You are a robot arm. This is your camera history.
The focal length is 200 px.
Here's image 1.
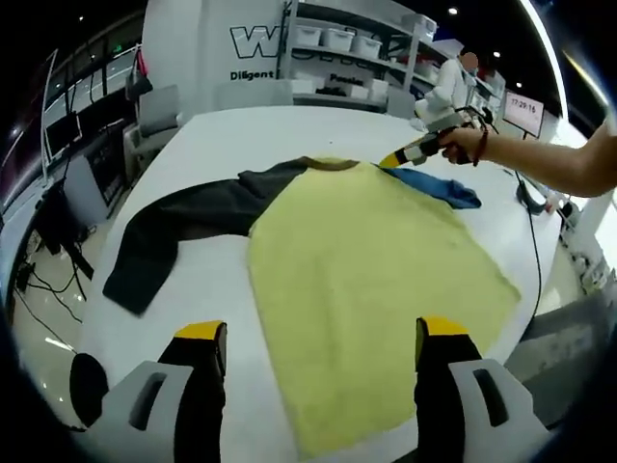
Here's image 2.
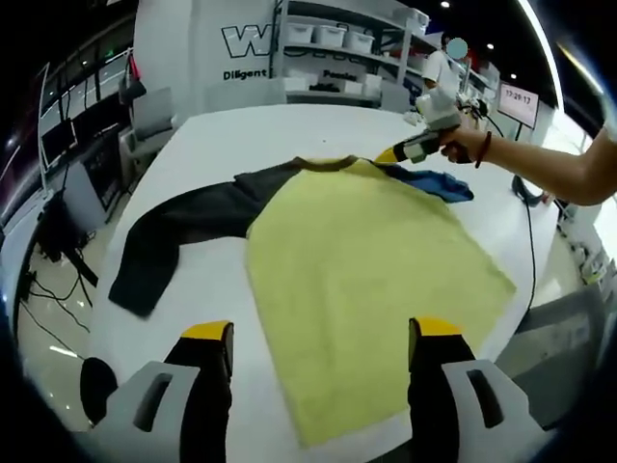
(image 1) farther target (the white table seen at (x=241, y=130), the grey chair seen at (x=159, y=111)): the grey chair
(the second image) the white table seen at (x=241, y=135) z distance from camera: 53 cm
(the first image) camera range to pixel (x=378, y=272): 22 cm
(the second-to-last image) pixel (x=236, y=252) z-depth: 23 cm
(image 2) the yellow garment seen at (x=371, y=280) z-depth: 22 cm
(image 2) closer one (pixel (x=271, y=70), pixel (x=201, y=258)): pixel (x=201, y=258)
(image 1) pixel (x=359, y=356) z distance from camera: 15 cm
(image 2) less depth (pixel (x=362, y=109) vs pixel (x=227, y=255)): pixel (x=227, y=255)
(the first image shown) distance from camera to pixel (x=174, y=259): 20 cm
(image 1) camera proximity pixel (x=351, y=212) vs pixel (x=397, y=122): pixel (x=351, y=212)
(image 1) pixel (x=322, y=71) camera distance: 209 cm
